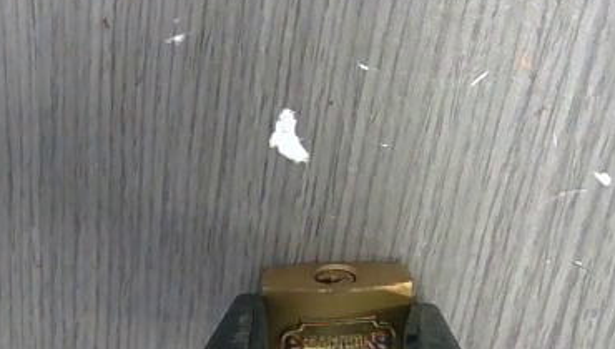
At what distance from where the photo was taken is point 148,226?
0.477 ft

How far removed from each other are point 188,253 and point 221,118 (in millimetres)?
29

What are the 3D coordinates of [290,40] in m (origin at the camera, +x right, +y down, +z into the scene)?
(-0.003, -0.024, 0.133)

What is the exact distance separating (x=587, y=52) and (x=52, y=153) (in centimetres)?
10.3

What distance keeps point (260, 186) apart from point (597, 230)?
69mm

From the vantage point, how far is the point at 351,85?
136 millimetres

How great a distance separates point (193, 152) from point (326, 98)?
0.028 m

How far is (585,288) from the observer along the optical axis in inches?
5.85

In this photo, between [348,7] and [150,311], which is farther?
[150,311]

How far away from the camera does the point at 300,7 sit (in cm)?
13.1

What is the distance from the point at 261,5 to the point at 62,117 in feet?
0.141

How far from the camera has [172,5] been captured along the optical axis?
0.433ft

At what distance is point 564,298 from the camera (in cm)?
14.9

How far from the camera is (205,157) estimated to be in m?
0.141

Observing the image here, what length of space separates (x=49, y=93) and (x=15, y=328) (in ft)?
0.171

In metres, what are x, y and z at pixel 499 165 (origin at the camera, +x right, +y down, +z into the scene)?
(0.038, -0.002, 0.140)

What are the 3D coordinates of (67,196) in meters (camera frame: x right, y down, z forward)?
(-0.047, 0.005, 0.144)

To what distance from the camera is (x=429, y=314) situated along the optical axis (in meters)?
0.129

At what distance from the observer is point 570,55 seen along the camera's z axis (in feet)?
0.437
